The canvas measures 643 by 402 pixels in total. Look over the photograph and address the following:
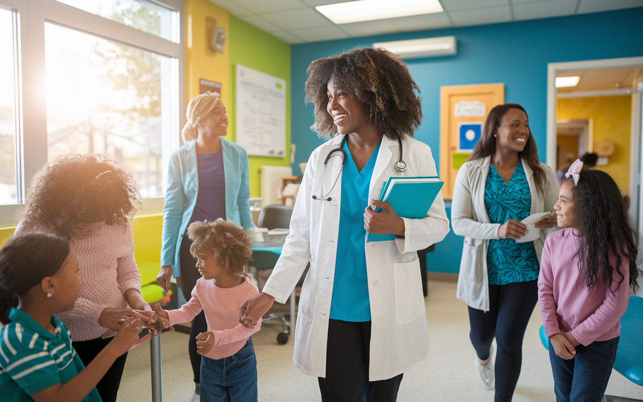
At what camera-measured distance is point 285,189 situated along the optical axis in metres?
5.30

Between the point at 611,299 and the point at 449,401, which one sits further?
the point at 449,401

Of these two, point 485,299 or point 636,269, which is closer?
point 636,269

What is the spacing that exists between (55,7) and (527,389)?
3.88 m

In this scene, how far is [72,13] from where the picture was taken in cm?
312

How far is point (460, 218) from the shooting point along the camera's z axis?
215 cm

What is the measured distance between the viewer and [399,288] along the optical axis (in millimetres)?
1299

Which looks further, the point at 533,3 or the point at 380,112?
the point at 533,3

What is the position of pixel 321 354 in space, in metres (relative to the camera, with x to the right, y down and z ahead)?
(0.00, 0.46, 1.32)

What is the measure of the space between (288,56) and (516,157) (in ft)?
13.7

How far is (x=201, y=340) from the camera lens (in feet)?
4.50

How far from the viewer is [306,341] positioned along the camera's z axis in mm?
1351

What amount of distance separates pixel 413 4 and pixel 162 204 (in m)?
3.06

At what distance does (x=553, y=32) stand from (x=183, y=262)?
14.7 ft

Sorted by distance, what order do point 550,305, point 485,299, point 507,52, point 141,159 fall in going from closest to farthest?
point 550,305 → point 485,299 → point 141,159 → point 507,52

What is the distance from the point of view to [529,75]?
477cm

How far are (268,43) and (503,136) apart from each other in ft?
12.6

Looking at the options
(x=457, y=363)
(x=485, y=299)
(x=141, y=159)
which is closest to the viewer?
(x=485, y=299)

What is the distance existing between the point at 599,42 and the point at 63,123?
501 centimetres

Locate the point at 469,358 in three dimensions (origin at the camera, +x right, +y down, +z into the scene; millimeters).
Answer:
(1002, 1060, 2975)

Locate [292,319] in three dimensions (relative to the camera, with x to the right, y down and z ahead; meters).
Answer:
(-0.22, 0.88, 3.27)

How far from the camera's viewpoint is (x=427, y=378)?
2682 millimetres

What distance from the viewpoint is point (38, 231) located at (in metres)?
1.21
